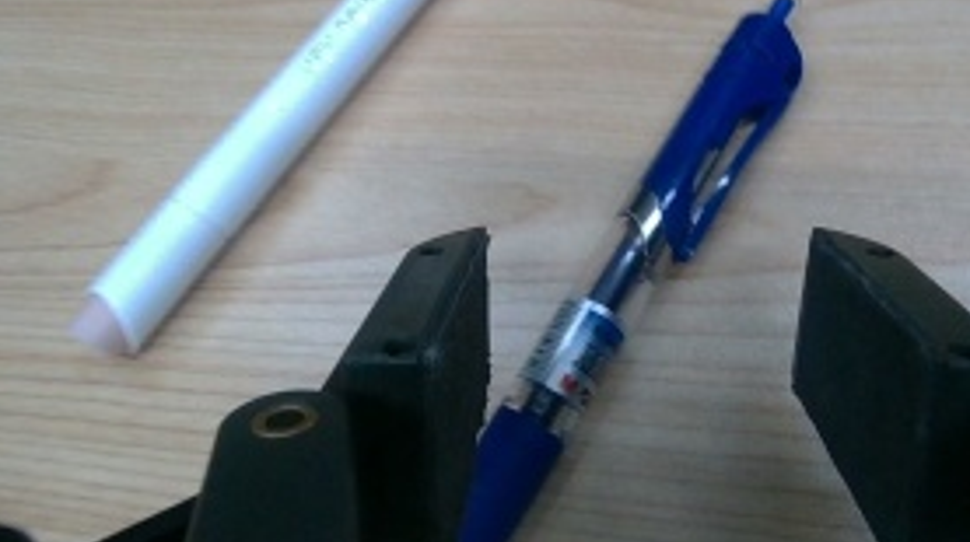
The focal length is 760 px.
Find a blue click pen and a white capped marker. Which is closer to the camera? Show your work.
Blue click pen: pixel (653, 250), depth ≈ 12.3 cm
White capped marker: pixel (320, 64), depth ≈ 14.7 cm
Comparison: 12.3 < 14.7
Answer: blue click pen
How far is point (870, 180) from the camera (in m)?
0.134
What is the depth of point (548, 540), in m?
0.113
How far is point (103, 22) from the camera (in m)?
0.177
